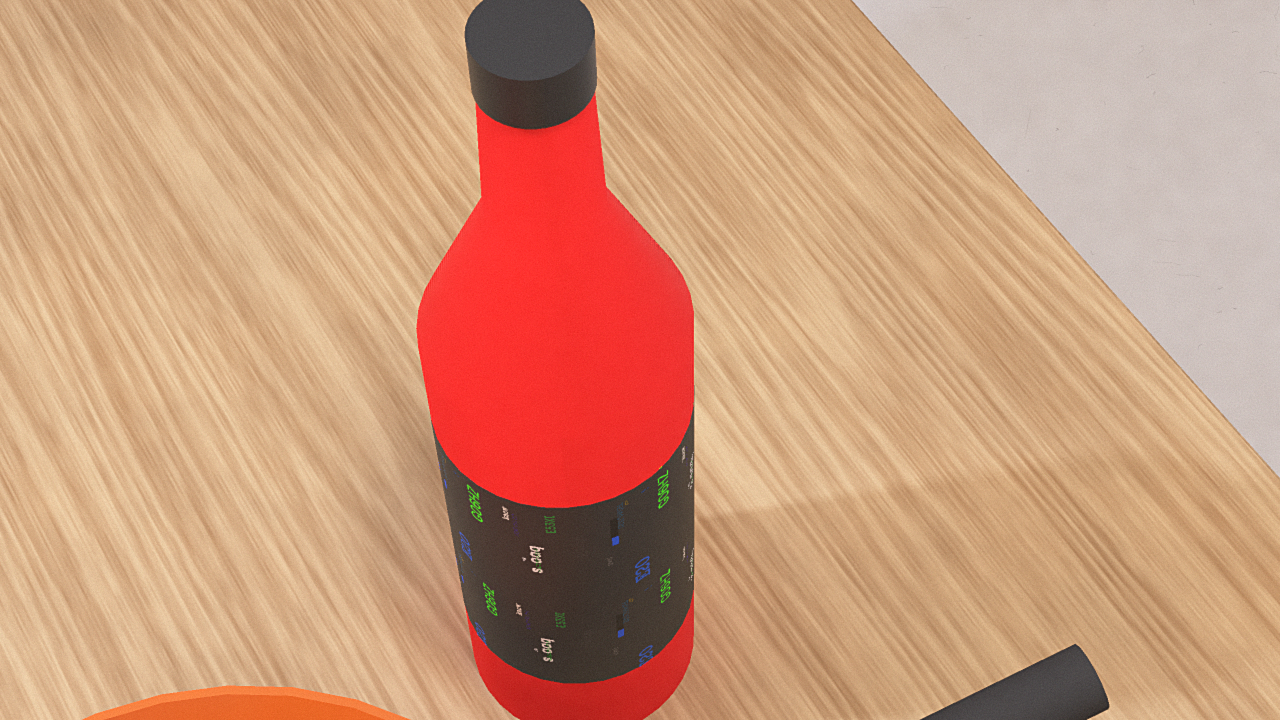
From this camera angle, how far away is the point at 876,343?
2.694 feet

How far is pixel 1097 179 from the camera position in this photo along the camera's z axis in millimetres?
1791

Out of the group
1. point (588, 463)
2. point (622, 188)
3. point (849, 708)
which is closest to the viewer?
point (588, 463)

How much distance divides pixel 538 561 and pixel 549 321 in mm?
102

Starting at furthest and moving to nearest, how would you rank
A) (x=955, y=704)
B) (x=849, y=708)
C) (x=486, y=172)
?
(x=849, y=708), (x=955, y=704), (x=486, y=172)

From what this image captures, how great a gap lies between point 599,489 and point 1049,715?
161 mm

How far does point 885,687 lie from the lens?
742mm

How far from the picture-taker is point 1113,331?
2.697 feet

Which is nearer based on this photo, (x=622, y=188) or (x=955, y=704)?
(x=955, y=704)

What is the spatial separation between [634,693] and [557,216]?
0.23 meters

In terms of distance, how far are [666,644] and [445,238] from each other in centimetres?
21.8

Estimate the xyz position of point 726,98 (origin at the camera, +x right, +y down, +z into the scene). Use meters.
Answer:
(0.035, -0.106, 0.890)

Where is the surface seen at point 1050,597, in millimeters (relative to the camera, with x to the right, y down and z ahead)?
(142, 82, 760)

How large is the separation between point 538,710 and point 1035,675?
165mm

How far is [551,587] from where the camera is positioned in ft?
2.13

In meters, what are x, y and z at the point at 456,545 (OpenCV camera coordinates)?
(-0.056, 0.057, 0.673)

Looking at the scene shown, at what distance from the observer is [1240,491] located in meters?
0.78

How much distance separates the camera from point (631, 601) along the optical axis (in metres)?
0.67

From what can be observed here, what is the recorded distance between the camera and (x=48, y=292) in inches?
33.15

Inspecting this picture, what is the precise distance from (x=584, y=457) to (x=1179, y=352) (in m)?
1.19

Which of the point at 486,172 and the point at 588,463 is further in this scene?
the point at 588,463

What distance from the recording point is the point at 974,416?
80.2 centimetres
